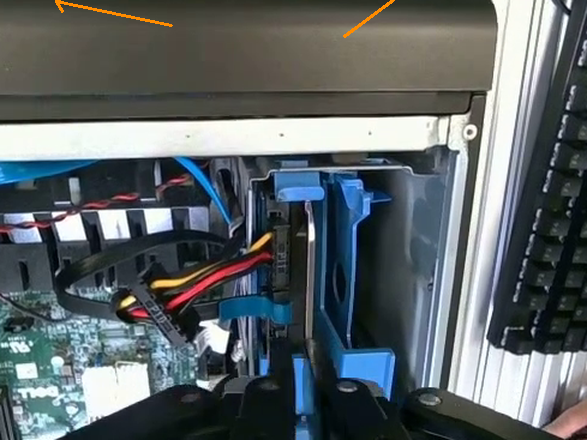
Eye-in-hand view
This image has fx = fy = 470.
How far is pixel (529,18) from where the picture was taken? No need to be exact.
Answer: Approx. 323 mm
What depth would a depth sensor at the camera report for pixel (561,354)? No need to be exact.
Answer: Approx. 413 mm
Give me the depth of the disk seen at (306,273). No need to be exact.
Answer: Approx. 180 mm
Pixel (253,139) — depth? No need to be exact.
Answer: Approx. 143 mm
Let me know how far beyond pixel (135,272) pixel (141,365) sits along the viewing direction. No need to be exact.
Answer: Approx. 92 mm
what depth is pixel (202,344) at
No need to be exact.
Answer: Approx. 259 mm
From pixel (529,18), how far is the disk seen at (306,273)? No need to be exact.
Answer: Approx. 261 mm
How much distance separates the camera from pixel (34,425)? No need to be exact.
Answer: Approx. 323 mm
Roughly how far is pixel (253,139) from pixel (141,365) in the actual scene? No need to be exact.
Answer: Approx. 234 mm
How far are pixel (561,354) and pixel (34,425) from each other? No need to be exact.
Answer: Approx. 423 mm
